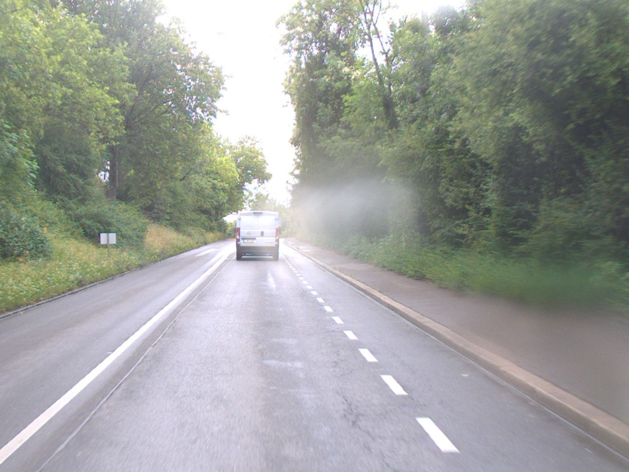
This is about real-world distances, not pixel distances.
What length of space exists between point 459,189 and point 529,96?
29.4 ft

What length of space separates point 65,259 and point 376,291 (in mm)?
10877

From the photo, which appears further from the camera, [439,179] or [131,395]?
[439,179]

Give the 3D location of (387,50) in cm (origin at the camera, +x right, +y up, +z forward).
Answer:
(264, 644, 3091)

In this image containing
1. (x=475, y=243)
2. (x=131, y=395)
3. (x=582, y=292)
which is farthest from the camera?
(x=475, y=243)

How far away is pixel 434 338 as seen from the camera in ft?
39.0

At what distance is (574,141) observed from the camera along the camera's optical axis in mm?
13094

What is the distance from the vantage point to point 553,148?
44.6ft

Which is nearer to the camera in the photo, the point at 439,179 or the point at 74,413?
the point at 74,413

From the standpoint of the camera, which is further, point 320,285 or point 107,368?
point 320,285

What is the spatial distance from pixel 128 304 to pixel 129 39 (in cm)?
3486

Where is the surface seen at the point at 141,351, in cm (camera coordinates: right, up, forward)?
(-217, -138, 1053)

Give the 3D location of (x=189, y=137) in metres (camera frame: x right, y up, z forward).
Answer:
(-8.45, 6.31, 56.69)

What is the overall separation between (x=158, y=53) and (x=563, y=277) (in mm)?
36666

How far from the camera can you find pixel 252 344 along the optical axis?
36.7 feet

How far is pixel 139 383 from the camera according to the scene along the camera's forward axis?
8.28 meters

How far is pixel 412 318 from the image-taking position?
14.4 m

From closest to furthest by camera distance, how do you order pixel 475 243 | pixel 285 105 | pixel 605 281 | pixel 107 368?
1. pixel 107 368
2. pixel 605 281
3. pixel 475 243
4. pixel 285 105

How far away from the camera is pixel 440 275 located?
63.3 feet

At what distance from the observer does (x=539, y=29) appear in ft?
36.4

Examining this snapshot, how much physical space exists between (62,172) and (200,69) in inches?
778

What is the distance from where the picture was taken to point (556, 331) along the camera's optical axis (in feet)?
37.5

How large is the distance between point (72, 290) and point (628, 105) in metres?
16.0
